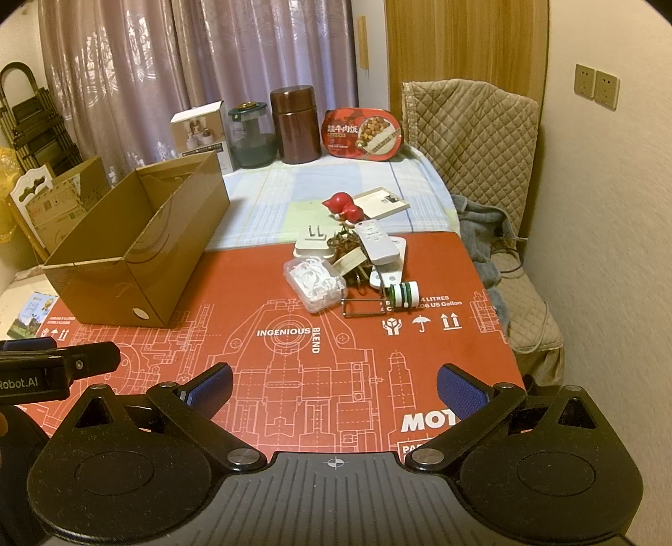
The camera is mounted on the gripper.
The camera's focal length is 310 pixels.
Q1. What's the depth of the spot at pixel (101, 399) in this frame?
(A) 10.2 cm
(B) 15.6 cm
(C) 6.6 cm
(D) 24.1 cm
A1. C

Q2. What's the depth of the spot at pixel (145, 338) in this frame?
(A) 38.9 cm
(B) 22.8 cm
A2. A

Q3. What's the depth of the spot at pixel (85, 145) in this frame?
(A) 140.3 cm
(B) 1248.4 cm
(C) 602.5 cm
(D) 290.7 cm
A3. A

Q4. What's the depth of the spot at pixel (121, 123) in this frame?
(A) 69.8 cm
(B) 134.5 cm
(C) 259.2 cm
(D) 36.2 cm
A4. B

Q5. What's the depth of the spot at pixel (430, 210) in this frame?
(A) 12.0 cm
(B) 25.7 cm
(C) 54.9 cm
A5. C

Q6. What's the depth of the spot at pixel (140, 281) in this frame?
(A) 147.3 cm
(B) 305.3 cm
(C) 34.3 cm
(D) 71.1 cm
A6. C

